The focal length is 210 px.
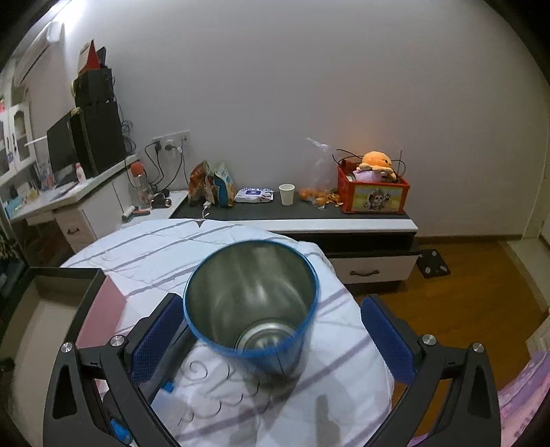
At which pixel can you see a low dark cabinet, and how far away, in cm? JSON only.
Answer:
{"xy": [344, 220], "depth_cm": 89.0}

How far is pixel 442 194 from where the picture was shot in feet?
3.400

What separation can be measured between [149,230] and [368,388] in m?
0.389

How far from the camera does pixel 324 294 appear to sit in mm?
214

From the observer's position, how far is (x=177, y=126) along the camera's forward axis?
0.922 metres

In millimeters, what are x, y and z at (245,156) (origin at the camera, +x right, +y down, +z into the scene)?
(-131, -401, 1017)

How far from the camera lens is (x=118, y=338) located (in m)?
0.062

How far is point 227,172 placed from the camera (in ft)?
3.411

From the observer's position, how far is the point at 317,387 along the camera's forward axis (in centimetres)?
13.5

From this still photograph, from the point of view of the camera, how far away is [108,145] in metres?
0.789

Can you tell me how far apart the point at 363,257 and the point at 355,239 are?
8.9 cm

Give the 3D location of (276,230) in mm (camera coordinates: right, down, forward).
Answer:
(20, -20, 854)

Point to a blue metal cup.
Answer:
[251,303]

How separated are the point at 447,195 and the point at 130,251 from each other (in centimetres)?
161.5

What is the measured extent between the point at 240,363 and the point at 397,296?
1172 mm

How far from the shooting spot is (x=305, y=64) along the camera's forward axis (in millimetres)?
725

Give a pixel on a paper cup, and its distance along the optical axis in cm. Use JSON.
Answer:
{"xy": [286, 194], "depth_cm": 98.4}

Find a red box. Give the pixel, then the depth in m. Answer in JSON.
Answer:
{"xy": [375, 196], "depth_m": 0.873}

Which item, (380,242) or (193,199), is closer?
(380,242)

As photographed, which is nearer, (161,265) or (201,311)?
(201,311)

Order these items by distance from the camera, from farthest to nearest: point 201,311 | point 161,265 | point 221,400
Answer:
1. point 161,265
2. point 221,400
3. point 201,311
